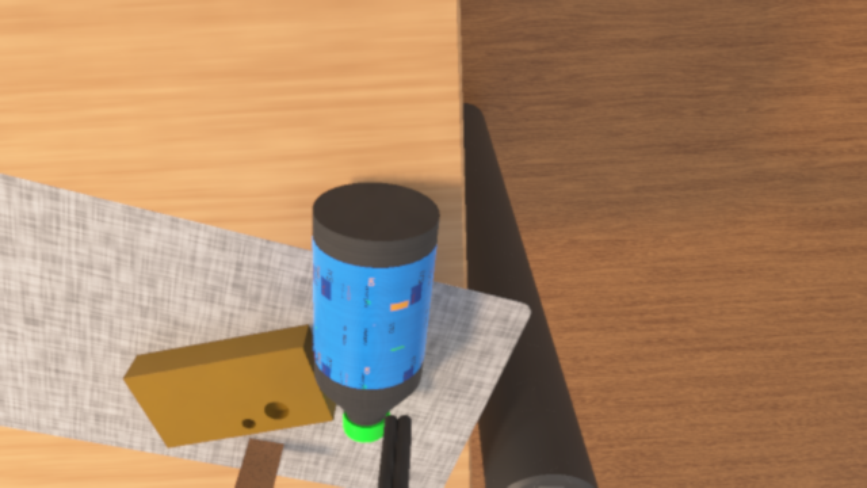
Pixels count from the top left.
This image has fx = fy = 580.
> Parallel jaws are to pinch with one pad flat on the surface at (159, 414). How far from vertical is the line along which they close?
about 0 deg
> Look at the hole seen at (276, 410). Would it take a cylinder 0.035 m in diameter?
no
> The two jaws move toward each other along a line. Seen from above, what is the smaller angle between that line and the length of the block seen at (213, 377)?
about 12 deg
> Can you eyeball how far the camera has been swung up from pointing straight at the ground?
about 31 deg
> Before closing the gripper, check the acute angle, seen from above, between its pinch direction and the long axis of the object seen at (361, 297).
about 85 deg
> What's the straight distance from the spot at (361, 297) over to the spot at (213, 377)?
about 0.144 m
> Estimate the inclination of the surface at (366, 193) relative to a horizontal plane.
about 90 deg
